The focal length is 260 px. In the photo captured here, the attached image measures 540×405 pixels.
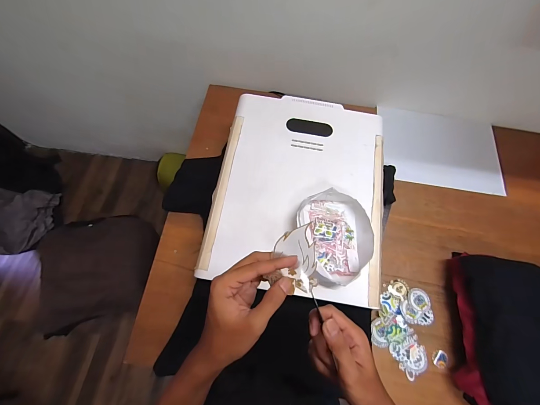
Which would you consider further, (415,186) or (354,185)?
(415,186)

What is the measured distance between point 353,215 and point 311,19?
0.879m

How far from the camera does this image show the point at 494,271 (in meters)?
0.658

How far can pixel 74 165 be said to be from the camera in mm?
1722

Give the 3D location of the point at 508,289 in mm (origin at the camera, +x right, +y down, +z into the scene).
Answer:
(599, 218, 654)

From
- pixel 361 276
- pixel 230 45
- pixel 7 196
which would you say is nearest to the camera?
pixel 361 276

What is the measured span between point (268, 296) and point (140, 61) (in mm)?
1708

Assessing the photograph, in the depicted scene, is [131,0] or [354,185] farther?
[131,0]

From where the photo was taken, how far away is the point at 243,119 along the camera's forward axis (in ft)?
2.282

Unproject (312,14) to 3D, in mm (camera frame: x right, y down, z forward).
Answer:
(167, -745, 1032)

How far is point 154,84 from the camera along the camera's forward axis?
1.612 meters

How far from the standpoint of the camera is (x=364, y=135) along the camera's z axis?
2.252ft

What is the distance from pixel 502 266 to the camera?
665mm

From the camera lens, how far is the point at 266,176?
63.2 centimetres

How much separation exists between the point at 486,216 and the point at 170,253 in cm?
96.3

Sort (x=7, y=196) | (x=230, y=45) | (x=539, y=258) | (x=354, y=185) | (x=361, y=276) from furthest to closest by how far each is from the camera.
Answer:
(x=7, y=196) > (x=230, y=45) > (x=539, y=258) > (x=354, y=185) > (x=361, y=276)

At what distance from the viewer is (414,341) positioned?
0.670 m

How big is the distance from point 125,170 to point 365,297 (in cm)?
163.0

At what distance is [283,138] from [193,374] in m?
0.543

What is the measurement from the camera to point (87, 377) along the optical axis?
126.3 centimetres

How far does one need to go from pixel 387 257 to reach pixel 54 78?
1929 millimetres

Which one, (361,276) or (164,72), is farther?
(164,72)

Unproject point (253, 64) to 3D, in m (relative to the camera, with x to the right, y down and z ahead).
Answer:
(-0.078, -0.661, 1.250)
